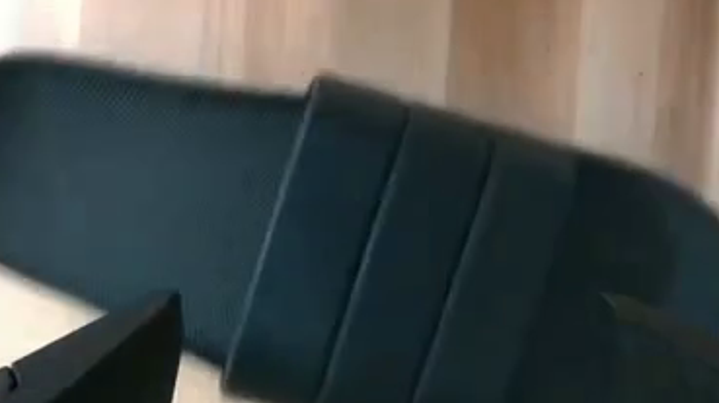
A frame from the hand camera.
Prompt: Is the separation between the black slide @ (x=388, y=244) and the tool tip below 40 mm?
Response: No.

